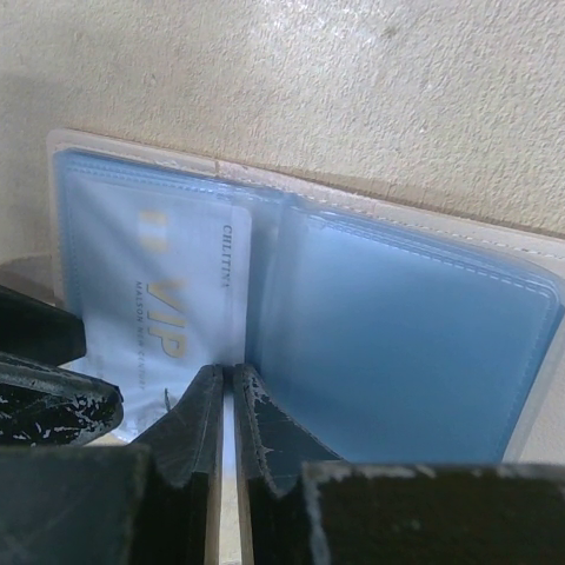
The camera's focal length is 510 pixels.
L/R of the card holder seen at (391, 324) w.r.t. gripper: right
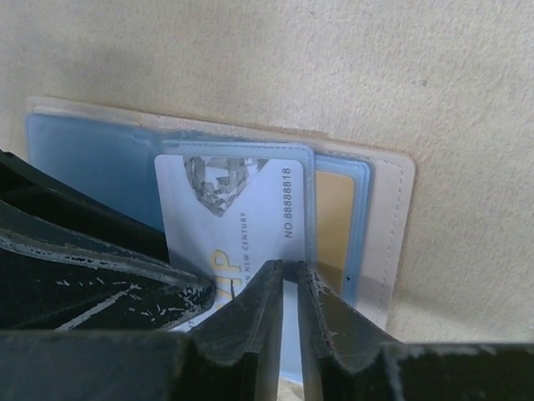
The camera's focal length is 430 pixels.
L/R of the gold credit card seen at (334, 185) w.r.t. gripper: right
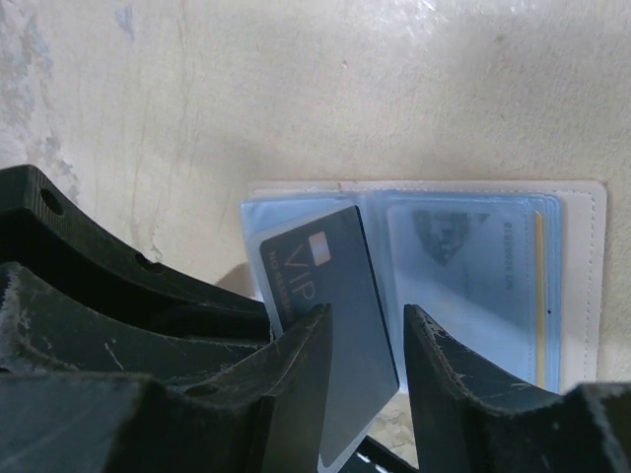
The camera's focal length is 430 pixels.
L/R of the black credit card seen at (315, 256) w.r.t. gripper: left
